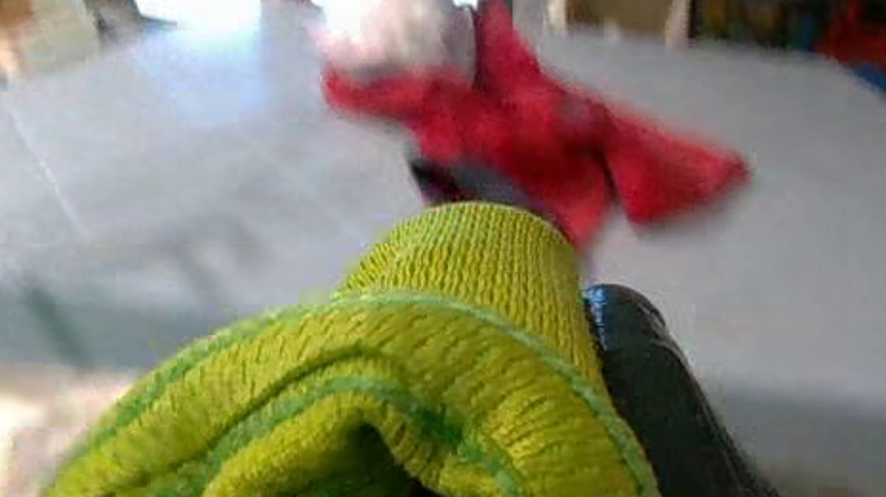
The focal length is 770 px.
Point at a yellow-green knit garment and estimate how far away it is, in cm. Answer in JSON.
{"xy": [281, 440], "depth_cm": 5.4}
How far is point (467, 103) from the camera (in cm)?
51.0
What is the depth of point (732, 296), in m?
0.366
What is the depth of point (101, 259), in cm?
32.5
